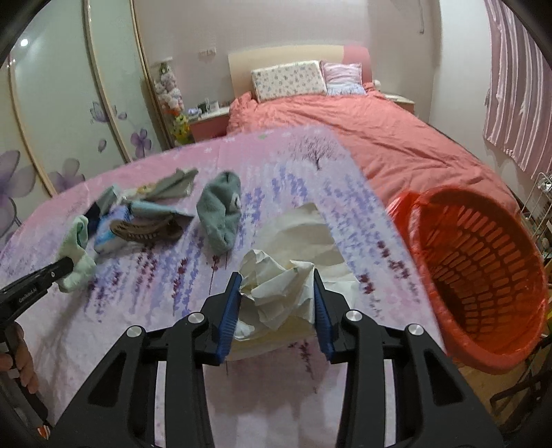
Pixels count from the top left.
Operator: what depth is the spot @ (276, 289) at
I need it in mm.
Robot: 95 millimetres
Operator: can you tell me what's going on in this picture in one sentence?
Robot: a black gripper is reaching toward a crumpled white item on a covered table with small bits of clothing on it, with a tub beside it and a bed behind.
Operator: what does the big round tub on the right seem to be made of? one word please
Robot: plastic
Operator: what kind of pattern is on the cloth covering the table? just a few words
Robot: purple floral print
